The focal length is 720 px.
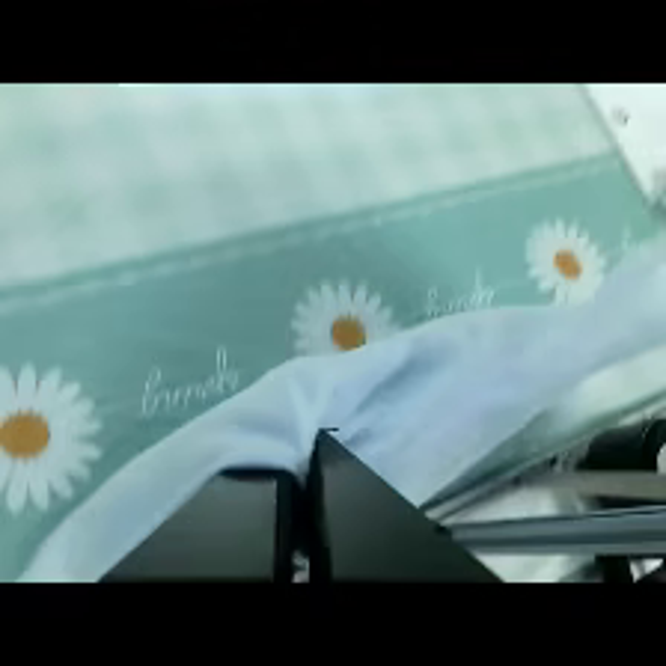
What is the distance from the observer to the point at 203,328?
25.36 inches

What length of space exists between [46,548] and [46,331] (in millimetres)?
175

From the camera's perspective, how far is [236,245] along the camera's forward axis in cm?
68.4

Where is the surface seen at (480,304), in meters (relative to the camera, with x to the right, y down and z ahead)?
(0.182, -0.042, 0.767)

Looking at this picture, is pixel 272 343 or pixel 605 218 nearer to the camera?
pixel 272 343

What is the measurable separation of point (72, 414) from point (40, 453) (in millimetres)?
39

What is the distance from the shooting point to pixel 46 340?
23.25 inches

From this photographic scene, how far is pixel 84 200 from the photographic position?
0.644 metres

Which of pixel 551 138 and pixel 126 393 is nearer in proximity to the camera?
pixel 126 393

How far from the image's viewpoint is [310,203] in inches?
28.77

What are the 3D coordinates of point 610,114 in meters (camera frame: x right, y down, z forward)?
(0.391, -0.299, 0.929)

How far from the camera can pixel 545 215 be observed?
84.1 centimetres

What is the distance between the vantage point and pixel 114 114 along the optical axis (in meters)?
0.685

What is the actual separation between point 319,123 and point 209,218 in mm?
180

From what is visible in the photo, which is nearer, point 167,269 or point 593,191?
point 167,269

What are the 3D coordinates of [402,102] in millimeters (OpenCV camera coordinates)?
(106, -278, 819)

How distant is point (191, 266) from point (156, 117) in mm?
161

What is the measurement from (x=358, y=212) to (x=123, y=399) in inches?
12.41

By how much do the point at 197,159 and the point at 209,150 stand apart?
0.017 meters

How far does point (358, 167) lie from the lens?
767mm

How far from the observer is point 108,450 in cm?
58.0
